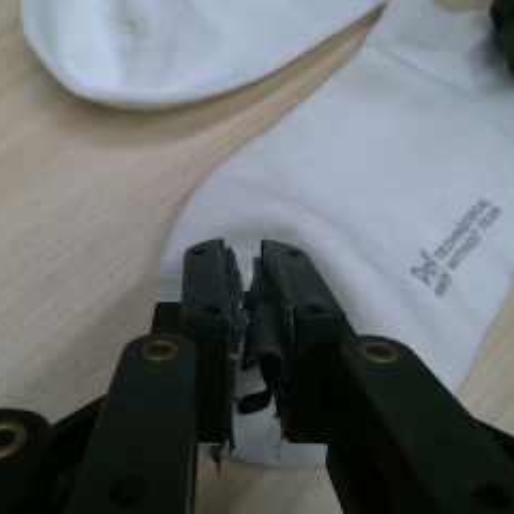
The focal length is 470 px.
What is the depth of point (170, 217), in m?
0.127
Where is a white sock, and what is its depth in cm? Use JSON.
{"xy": [416, 176], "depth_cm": 14.3}
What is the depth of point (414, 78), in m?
0.159
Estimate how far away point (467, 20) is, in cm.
17.5
